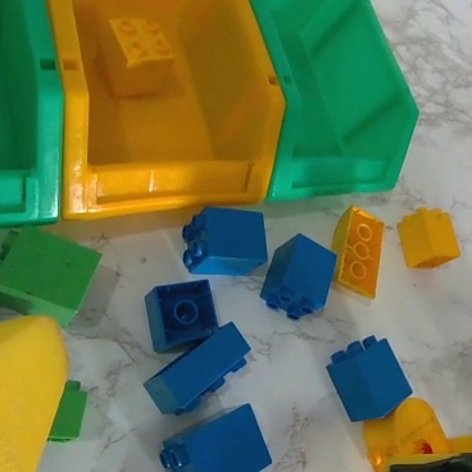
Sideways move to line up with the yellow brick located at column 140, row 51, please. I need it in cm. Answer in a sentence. The sideways correction needed to align the end effector with the yellow brick located at column 140, row 51 is 10.8 centimeters to the left.
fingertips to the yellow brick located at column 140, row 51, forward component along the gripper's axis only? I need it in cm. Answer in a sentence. The forward offset of the yellow brick located at column 140, row 51 from the gripper's fingertips along the gripper's axis is 23.2 centimeters.
